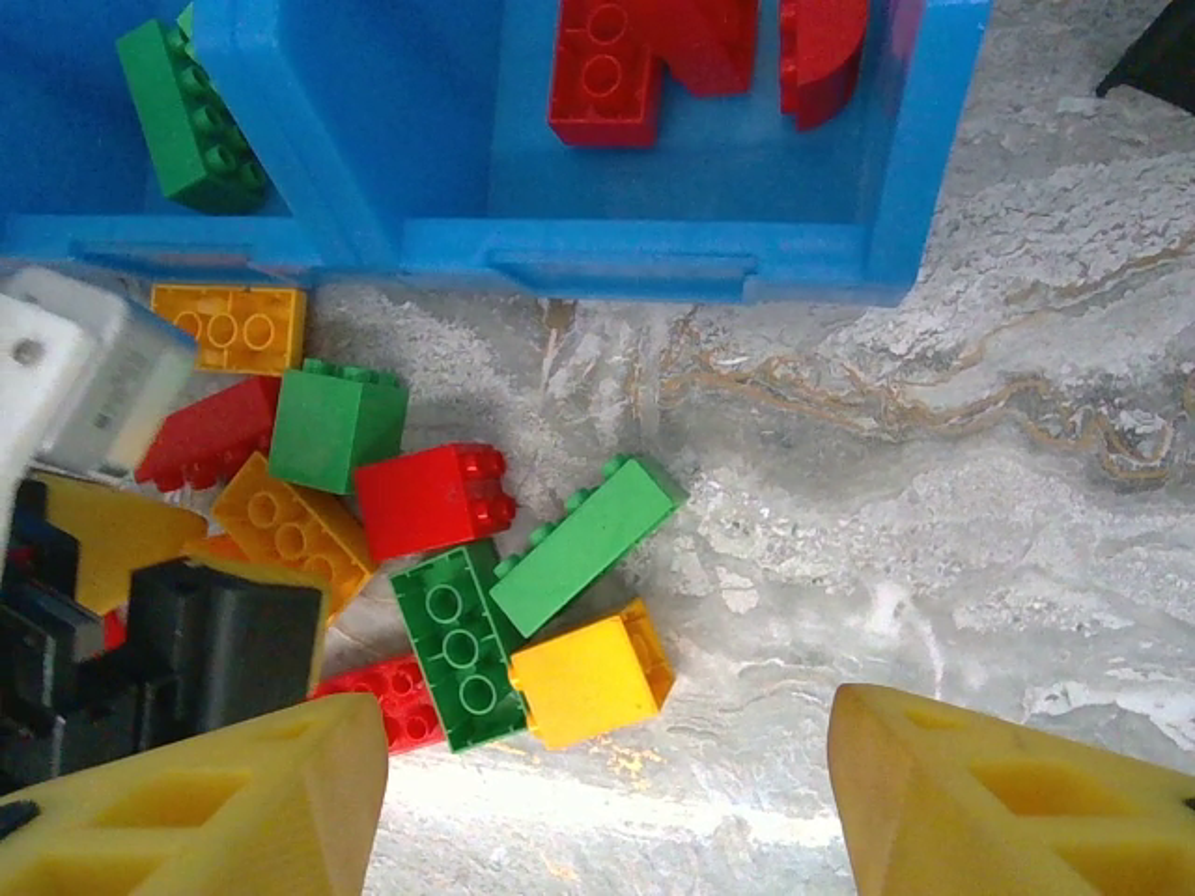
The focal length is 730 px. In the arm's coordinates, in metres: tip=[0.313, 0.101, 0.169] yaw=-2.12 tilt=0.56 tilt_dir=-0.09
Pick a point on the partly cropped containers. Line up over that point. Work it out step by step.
Partly cropped containers: at (635, 262)
Going straight down, the gripper lands at: (728, 577)
Offset right in the picture ~ -0.016 m
Offset up in the picture ~ 0.090 m
Picture right, in the arm's axes = (cos(yaw), sin(yaw)) = (cos(-2.12), sin(-2.12)) = (-0.522, -0.853)
Picture up, in the arm's axes = (-sin(yaw), cos(yaw)) = (0.853, -0.522)
Move = offset right * picture right + offset up * picture up = -0.016 * (-0.522, -0.853) + 0.090 * (0.853, -0.522) = (0.085, -0.033) m
New position = tip + move = (0.313, 0.101) + (0.085, -0.033) = (0.398, 0.068) m
Distance to move = sqrt(0.085**2 + (-0.033)**2) = 0.091 m
Already lined up (within 0.02 m)? 0.091 >= 0.02, so no
